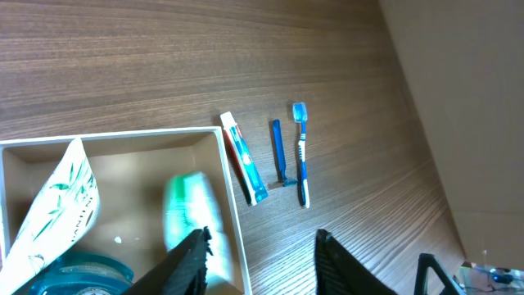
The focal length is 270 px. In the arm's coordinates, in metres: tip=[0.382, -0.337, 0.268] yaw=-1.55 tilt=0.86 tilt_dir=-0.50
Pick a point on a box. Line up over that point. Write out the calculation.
Box: at (137, 158)
Where the gripper would land: (146, 223)
Offset right in the picture: about -0.021 m
Offset up in the picture: about 0.079 m
Picture right, in the arm's axes = (cos(yaw), sin(yaw)) = (cos(-1.55), sin(-1.55)) = (0.021, -1.000)
Picture up, in the arm's axes = (-sin(yaw), cos(yaw)) = (1.000, 0.021)
Move = offset right * picture right + offset up * picture up = -0.021 * (0.021, -1.000) + 0.079 * (1.000, 0.021) = (0.079, 0.023) m
New position = tip + move = (0.382, -0.337) + (0.079, 0.023) = (0.461, -0.314) m
Length of the move = sqrt(0.079^2 + 0.023^2) = 0.082 m
Lined up already (within 0.02 m)? 0.082 >= 0.02, so no
